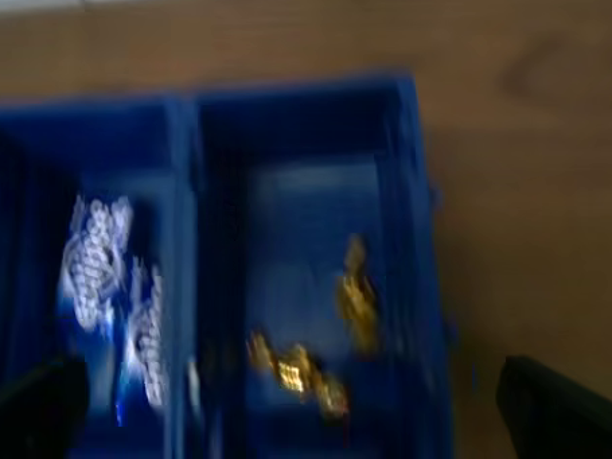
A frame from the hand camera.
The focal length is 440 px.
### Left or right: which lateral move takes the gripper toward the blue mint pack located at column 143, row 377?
left

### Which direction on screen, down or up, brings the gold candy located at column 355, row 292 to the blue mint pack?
down

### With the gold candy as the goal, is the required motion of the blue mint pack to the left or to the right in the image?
right

